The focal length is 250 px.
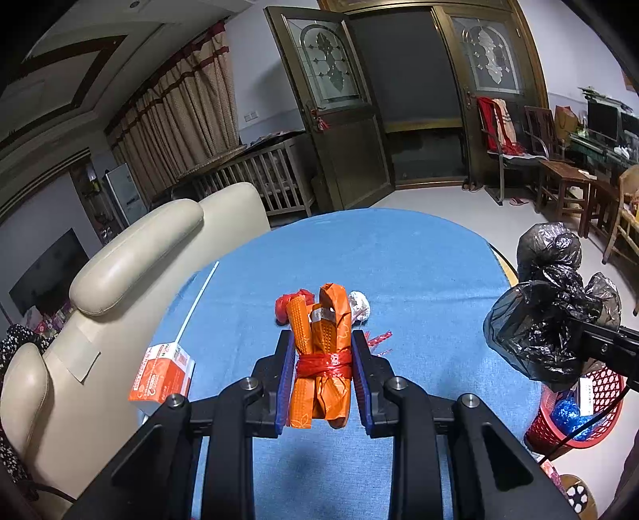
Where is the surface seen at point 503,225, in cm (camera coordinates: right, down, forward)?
(144.5, -38.0, 150.9)

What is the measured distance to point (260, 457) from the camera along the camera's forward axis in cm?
26.6

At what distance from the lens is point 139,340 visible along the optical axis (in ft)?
1.826

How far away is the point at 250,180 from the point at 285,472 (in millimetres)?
2426

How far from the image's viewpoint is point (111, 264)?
496 mm

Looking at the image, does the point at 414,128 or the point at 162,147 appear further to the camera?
the point at 162,147

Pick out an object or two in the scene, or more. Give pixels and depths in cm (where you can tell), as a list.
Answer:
- cream armchair [132,259]: 54.5 cm
- black bag [551,320]
- red scrap [282,305]
- red basket [599,400]
- blue tablecloth [399,271]: 50.9 cm
- white crumpled scrap [360,306]

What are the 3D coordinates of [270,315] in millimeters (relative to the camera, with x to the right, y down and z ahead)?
(-101, 87, 508)

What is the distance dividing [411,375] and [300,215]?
222.8 cm

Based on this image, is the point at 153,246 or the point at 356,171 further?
the point at 356,171

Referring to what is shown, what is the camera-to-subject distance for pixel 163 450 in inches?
1.93

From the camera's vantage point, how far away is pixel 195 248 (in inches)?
30.90

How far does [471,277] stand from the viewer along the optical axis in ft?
1.405

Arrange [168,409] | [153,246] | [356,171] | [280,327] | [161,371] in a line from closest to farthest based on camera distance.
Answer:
[168,409]
[161,371]
[280,327]
[153,246]
[356,171]

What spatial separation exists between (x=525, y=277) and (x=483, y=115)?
8.435ft

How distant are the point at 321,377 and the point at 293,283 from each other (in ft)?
1.581

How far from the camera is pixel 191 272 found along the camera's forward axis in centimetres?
76.9

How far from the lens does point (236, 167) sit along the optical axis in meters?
2.188
